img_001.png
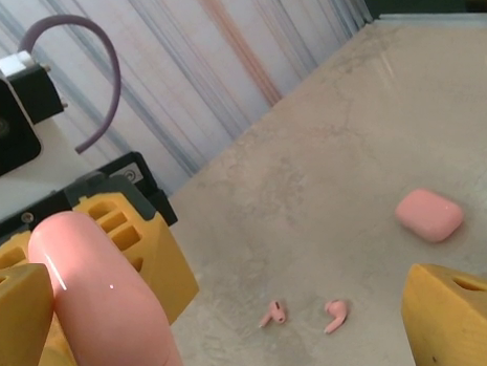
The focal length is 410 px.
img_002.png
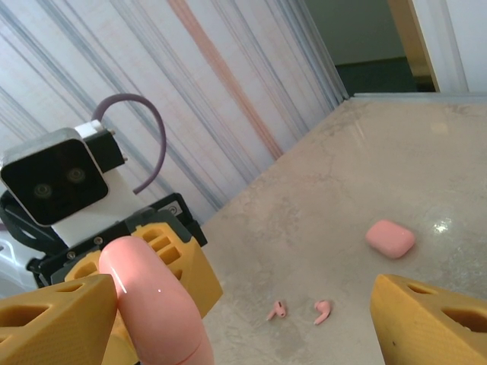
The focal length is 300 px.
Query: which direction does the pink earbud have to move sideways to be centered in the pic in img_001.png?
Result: left
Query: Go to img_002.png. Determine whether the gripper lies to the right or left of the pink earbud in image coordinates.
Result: left
